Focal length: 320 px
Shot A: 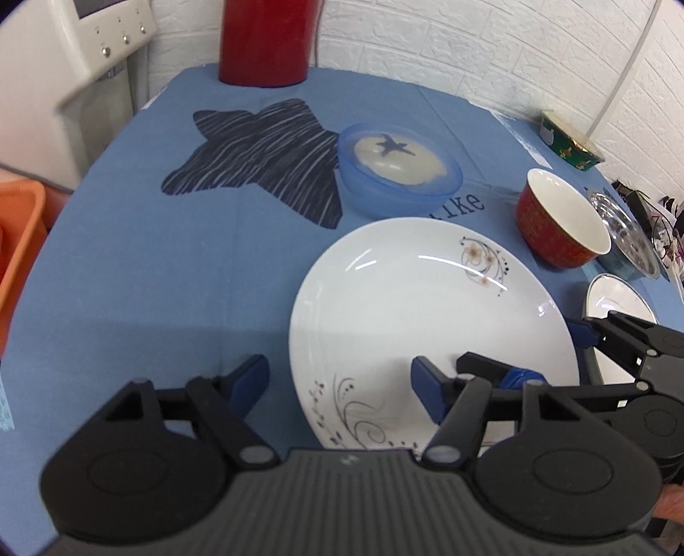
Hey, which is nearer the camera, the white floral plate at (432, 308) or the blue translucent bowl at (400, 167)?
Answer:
The white floral plate.
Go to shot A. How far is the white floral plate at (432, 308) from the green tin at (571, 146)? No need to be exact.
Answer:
Approximately 52 cm.
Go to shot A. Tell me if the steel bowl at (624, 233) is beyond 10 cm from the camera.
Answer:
Yes.
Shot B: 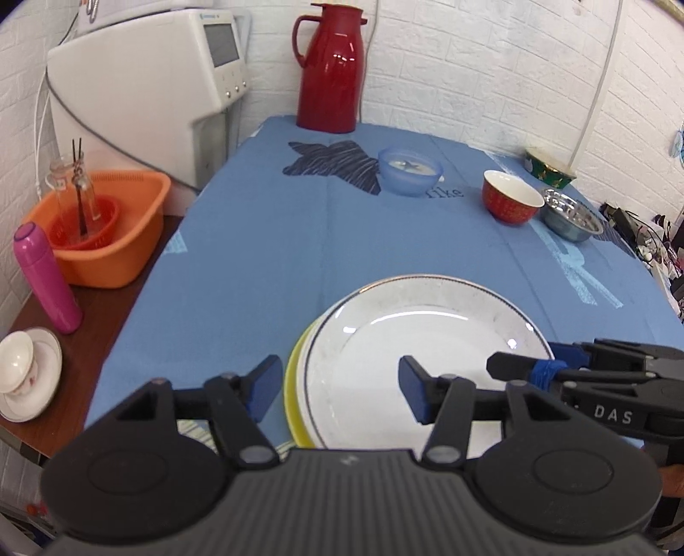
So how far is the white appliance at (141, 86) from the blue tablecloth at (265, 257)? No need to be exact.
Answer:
Approximately 47 cm.
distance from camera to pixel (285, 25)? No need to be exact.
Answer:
Approximately 54 cm.
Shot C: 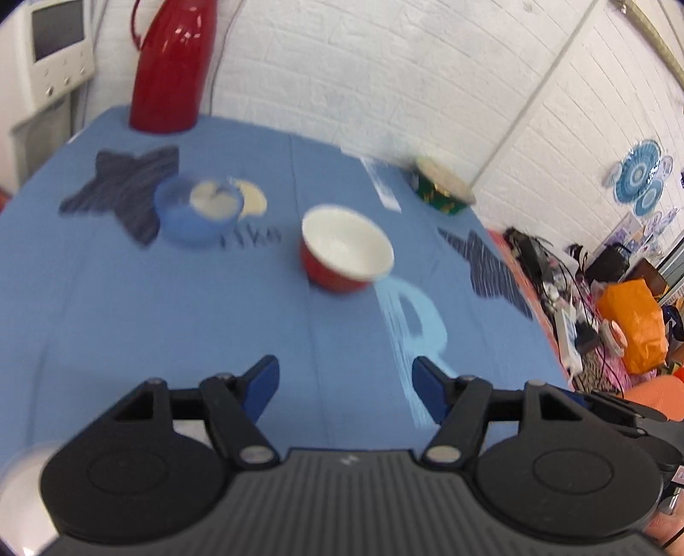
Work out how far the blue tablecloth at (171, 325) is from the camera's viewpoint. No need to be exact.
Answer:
Approximately 24 cm.
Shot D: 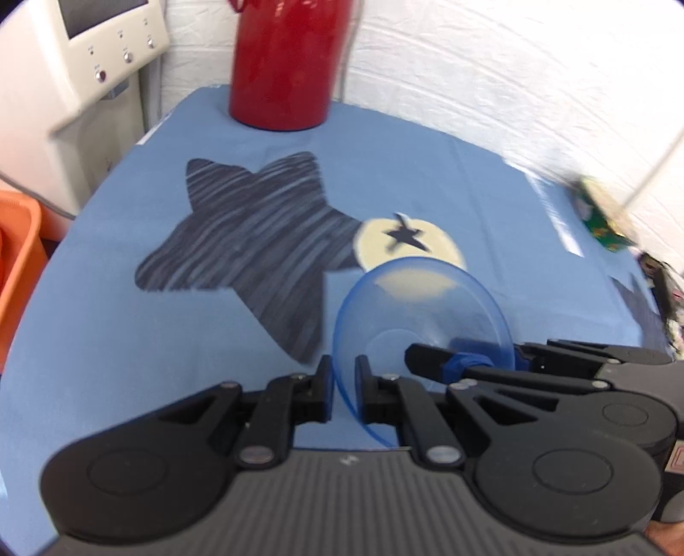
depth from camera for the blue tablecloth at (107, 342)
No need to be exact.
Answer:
Approximately 17 cm.
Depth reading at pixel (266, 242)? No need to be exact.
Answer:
Approximately 25 cm.
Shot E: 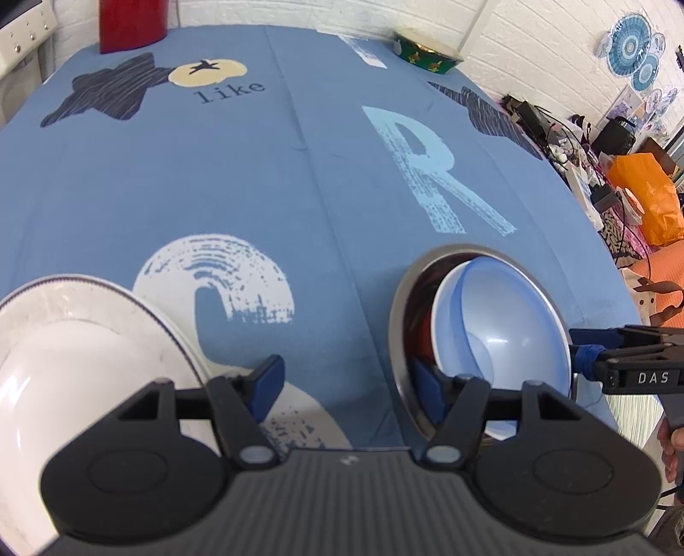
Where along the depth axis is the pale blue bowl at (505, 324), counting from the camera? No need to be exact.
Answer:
Approximately 19 cm.
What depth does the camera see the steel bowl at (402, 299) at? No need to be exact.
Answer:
Approximately 16 cm.
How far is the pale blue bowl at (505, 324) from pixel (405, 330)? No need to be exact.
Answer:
Approximately 8 cm.
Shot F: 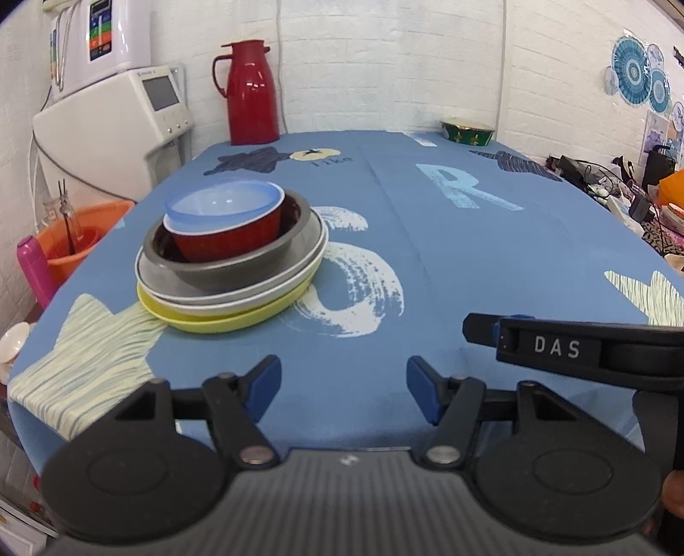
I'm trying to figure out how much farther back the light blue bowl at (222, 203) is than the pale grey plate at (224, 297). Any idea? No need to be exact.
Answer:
Approximately 7 cm.
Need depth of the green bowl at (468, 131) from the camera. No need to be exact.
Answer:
Approximately 73 cm.
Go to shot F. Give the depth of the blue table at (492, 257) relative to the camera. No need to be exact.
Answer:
Approximately 31 cm.
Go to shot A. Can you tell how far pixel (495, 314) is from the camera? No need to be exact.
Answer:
Approximately 20 cm.
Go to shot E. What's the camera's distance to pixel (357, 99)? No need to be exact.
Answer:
Approximately 36 cm.
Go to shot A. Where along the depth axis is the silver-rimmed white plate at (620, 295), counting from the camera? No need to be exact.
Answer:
Approximately 24 cm.
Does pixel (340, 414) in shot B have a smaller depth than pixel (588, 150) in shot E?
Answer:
Yes.
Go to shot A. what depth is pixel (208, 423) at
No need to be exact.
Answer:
Approximately 7 cm.
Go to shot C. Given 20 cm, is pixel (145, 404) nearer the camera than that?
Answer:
Yes.
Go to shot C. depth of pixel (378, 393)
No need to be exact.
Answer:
Approximately 29 cm.
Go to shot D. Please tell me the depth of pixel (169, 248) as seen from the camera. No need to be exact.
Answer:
Approximately 22 cm.
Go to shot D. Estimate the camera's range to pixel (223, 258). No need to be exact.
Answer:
Approximately 23 cm.
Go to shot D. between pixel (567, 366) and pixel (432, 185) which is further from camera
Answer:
Pixel (432, 185).
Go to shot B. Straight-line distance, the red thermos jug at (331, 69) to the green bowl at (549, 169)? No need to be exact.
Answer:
Approximately 57 cm.
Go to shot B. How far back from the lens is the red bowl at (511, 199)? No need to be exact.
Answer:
Approximately 40 cm.
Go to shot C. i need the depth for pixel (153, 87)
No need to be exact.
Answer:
Approximately 37 cm.
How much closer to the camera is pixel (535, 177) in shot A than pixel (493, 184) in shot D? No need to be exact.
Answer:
15 cm.
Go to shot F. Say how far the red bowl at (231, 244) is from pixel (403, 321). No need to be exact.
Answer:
Approximately 14 cm.
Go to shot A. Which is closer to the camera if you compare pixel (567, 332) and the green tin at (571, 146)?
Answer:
Pixel (567, 332).
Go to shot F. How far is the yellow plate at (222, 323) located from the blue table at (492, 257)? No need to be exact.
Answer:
Approximately 26 cm.
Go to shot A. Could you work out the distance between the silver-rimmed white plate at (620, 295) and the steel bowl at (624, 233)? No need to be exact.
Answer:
Approximately 15 cm.
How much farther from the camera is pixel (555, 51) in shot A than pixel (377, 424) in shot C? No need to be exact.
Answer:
14 cm.
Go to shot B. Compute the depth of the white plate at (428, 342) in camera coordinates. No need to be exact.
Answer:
Approximately 23 cm.
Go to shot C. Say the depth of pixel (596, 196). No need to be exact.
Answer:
Approximately 87 cm.
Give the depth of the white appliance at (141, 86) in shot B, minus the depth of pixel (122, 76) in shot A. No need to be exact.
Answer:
7 cm.
